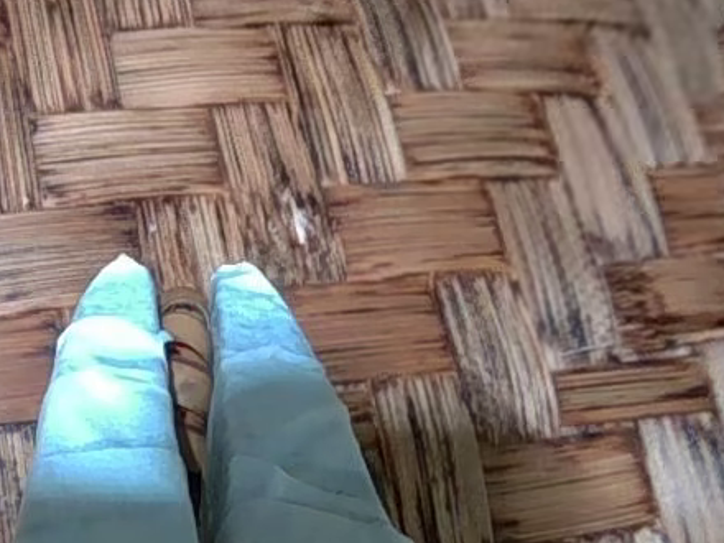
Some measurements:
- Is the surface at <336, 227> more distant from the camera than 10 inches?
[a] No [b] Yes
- a
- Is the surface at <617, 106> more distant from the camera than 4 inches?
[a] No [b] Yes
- b
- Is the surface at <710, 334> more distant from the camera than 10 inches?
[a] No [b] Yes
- a
